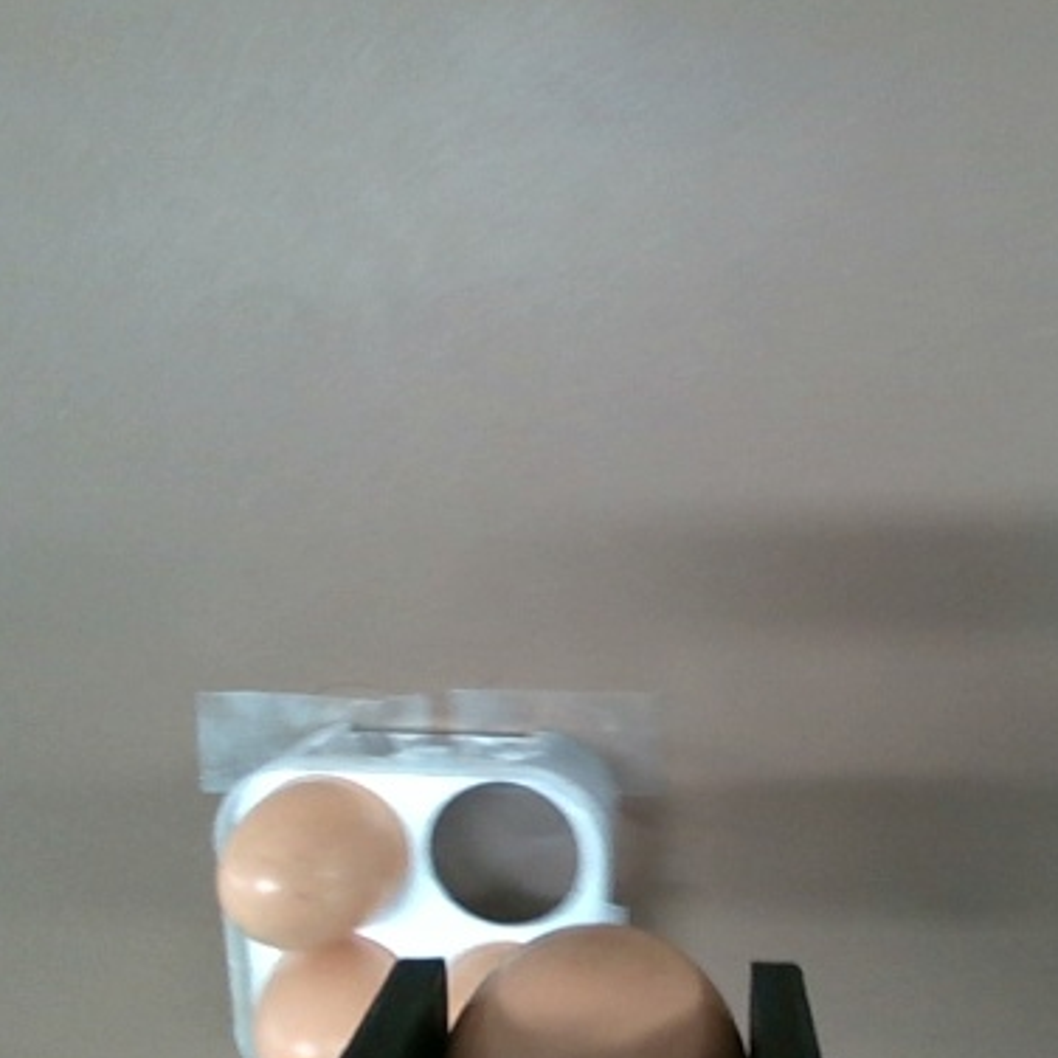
1. Check whether the width of the brown egg at pixel (313, 862) is under 2 cm.
No
